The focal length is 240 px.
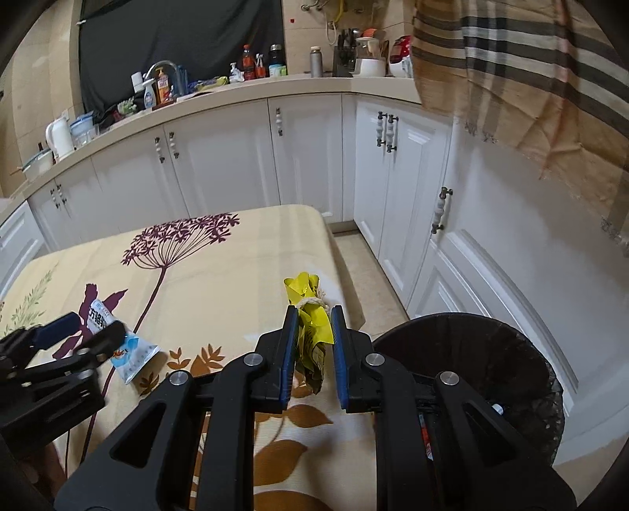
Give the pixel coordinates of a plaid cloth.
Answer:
[531, 79]

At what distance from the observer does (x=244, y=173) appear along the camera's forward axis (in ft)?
3.144

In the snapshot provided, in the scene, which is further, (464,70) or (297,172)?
(297,172)

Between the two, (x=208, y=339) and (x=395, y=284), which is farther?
(x=395, y=284)

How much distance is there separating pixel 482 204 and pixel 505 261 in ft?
0.371

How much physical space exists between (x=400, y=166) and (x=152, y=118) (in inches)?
36.76

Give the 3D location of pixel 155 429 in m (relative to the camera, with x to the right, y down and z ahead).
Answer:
(-0.047, 0.052, 0.045)

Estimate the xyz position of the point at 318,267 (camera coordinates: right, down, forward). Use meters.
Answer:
(0.003, 0.012, 0.213)

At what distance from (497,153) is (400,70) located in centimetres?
64.4

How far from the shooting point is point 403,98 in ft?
1.614

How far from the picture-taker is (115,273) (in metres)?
0.224

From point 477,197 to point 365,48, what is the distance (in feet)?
3.171

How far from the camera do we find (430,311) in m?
0.620

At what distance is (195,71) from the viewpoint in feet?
3.336

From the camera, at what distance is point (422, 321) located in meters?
0.249

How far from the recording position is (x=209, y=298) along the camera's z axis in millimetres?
194

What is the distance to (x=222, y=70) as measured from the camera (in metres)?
1.064

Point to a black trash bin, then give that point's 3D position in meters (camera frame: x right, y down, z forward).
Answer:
[491,377], at (0.239, 0.169, 0.231)

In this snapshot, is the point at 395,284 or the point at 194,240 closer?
the point at 194,240

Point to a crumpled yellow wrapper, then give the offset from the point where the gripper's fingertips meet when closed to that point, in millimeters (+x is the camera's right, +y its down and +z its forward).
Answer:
(311, 311), offset (-3, -6, -5)
